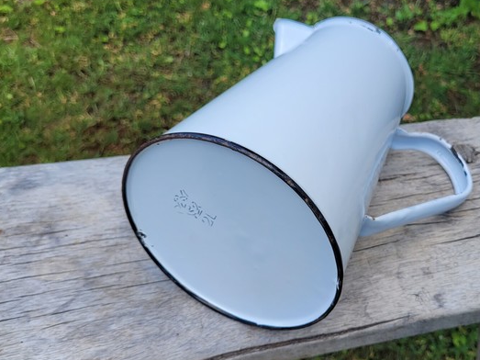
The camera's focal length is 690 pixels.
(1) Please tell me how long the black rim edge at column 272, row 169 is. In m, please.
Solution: Around 0.151 m, longest side.
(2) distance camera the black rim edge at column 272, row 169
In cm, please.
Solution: The camera is 41.6 cm from the black rim edge at column 272, row 169.
